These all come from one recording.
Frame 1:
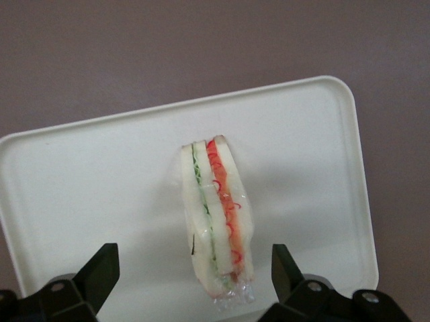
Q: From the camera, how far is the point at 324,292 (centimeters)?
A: 10.0
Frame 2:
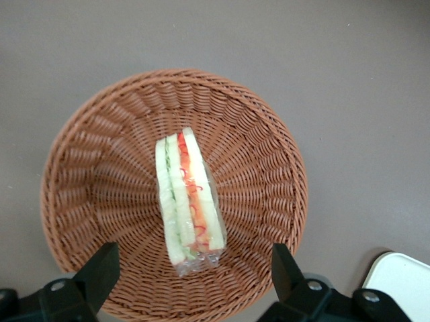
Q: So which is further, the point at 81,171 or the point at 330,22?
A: point at 330,22
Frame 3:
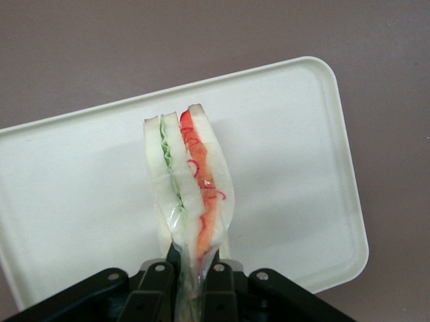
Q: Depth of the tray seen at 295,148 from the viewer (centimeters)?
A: 29.6
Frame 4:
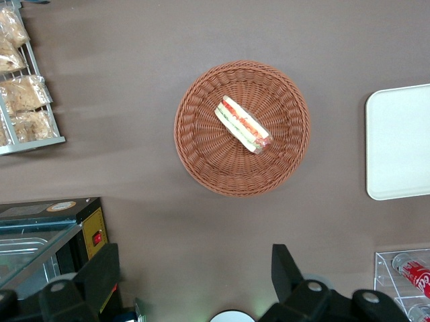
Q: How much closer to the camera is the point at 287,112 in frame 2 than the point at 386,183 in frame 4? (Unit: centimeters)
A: 28.7
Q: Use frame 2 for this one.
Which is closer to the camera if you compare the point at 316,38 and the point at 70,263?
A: point at 70,263
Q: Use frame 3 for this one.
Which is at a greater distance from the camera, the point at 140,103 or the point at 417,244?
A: point at 417,244
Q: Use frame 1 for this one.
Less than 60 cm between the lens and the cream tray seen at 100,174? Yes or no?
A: Yes.
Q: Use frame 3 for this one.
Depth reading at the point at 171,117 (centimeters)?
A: 20.2
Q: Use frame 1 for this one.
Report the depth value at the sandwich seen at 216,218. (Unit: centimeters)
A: 21.5
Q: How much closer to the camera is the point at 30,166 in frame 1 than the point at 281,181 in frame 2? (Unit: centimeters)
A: 5.4
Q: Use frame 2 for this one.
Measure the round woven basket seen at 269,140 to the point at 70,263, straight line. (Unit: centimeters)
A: 26.0
